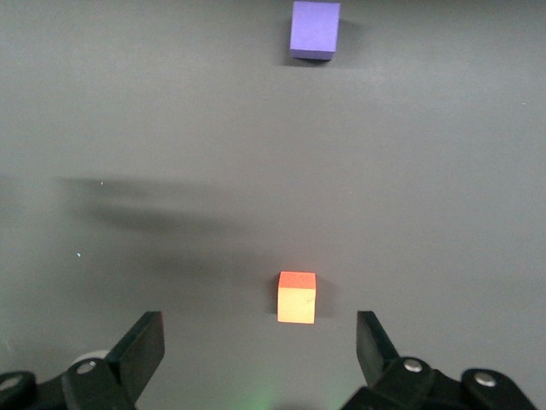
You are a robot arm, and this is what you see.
Operator: Is the orange block at pixel (296, 285) under 4 inches wide?
Robot: yes
Operator: To head to the purple block at pixel (316, 20), should the orange block at pixel (296, 285) move down or up in the image?
Robot: up
